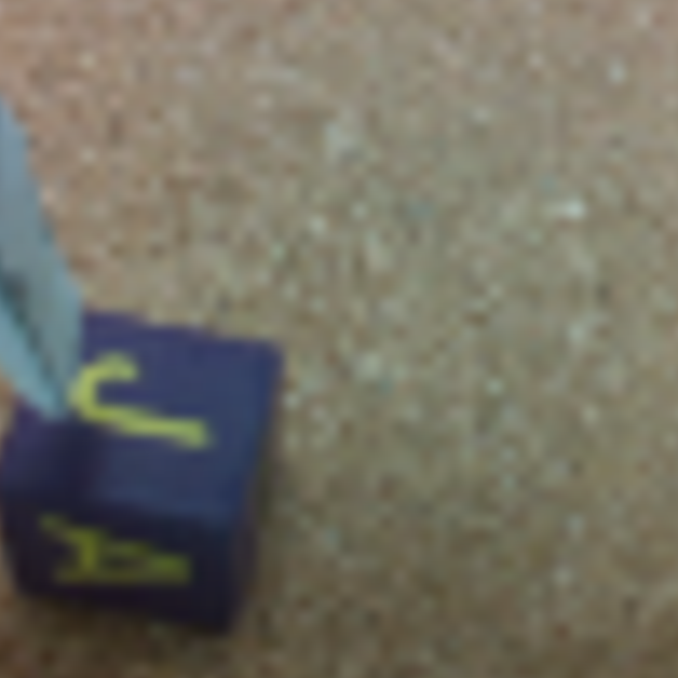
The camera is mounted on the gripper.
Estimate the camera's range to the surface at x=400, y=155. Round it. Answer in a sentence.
Seen from the camera, the surface at x=400, y=155 lies at a depth of 29 cm.
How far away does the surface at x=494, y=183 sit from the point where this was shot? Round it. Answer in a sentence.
Relative to the camera, the surface at x=494, y=183 sits at a depth of 29 cm.
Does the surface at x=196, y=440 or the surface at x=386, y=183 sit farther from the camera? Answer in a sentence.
Of the surface at x=196, y=440 and the surface at x=386, y=183, the one sitting further away is the surface at x=386, y=183.
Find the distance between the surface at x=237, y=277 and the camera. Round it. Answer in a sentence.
The z-distance from the camera to the surface at x=237, y=277 is 27 cm.
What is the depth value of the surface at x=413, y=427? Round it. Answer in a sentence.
The range from the camera to the surface at x=413, y=427 is 25 cm.
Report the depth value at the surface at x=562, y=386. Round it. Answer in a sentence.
The z-distance from the camera to the surface at x=562, y=386 is 26 cm.
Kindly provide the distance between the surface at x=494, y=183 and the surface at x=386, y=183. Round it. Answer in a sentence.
Measured point to point, the surface at x=494, y=183 and the surface at x=386, y=183 are 2 cm apart.
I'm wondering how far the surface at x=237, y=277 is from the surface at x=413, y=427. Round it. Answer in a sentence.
From the surface at x=413, y=427 to the surface at x=237, y=277 it is 5 cm.
